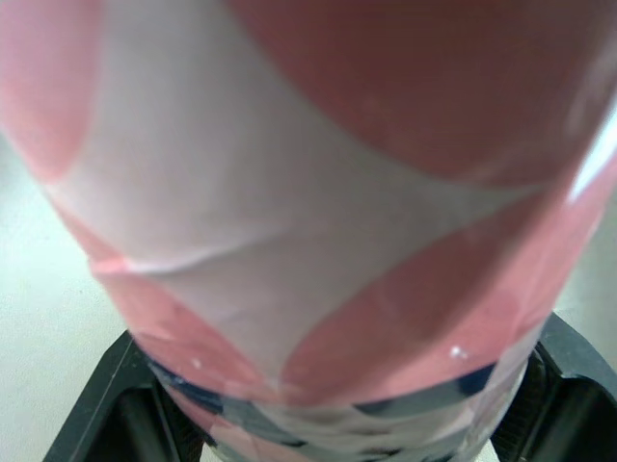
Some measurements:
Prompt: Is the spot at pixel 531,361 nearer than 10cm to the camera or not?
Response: yes

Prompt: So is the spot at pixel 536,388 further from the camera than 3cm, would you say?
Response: yes

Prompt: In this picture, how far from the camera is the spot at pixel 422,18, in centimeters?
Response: about 4.8cm

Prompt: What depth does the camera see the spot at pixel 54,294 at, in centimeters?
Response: about 12.3cm

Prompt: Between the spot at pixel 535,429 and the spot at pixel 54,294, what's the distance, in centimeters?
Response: about 13.7cm

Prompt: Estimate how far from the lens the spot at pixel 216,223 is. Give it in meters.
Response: about 0.054m

